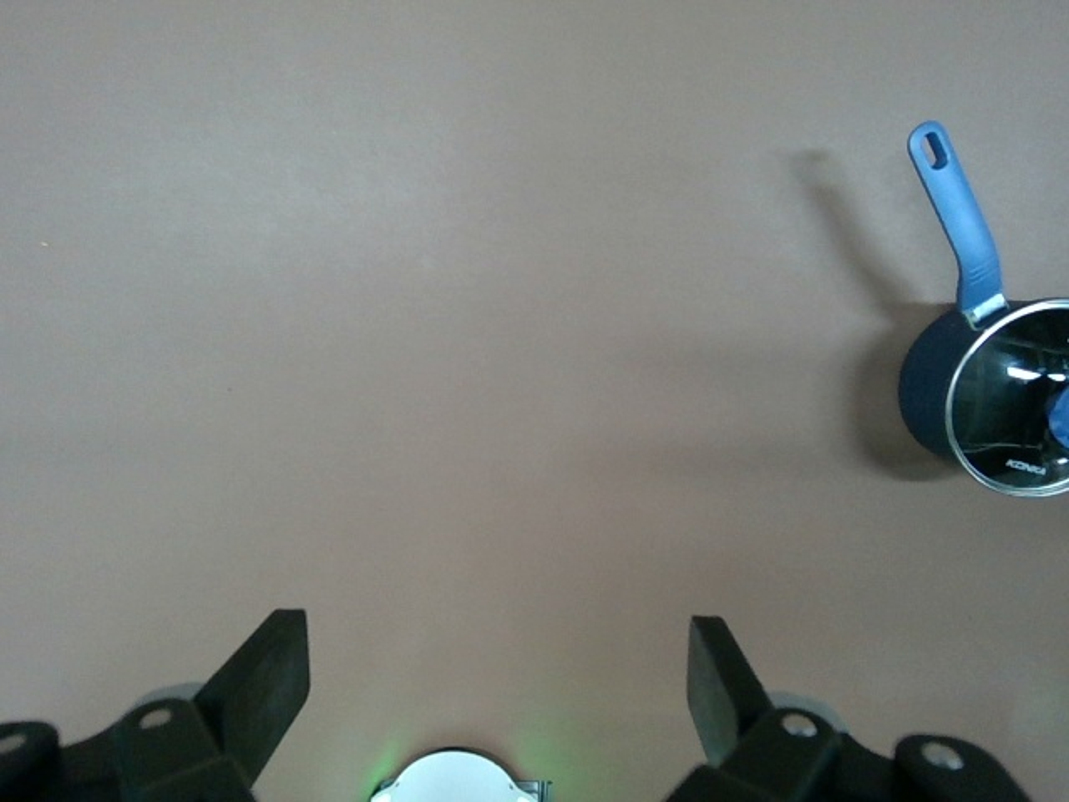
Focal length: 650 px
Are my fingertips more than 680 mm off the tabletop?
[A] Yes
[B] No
[B]

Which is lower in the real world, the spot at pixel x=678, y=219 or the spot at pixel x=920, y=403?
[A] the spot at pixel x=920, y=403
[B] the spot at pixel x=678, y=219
[B]

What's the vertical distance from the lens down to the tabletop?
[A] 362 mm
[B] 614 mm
[B]

